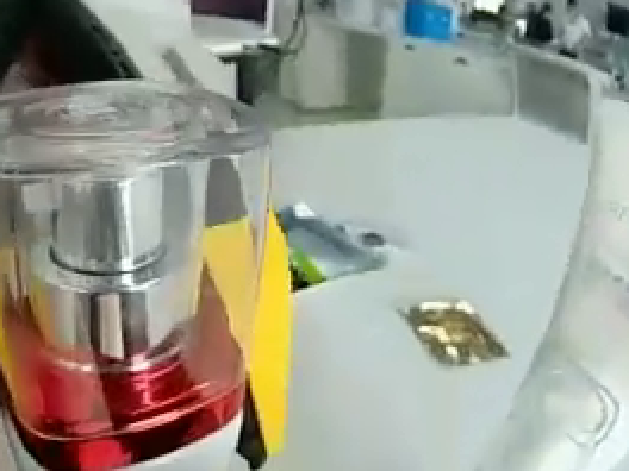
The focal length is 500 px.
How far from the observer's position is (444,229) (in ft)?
1.632

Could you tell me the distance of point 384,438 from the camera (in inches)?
9.89

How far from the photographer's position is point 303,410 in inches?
10.26

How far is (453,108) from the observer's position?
274.3cm

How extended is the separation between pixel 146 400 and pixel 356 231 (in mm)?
399

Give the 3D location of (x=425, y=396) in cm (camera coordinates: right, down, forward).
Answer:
(7.0, 9.0, 28.5)

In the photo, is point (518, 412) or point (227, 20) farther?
point (227, 20)

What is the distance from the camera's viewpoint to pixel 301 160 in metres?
0.626

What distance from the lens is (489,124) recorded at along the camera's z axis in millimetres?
994

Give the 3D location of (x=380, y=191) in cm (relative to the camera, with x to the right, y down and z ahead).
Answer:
(7.5, -4.8, 56.1)

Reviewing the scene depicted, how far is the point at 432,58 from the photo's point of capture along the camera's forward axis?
9.142 ft

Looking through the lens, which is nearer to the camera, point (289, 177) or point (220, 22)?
point (289, 177)

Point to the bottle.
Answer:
(113, 296)

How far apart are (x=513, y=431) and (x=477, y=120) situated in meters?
0.973

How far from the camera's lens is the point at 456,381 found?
0.300 metres

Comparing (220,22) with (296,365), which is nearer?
(296,365)

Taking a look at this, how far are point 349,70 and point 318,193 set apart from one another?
11.602 ft

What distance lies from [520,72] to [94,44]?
6.977 ft
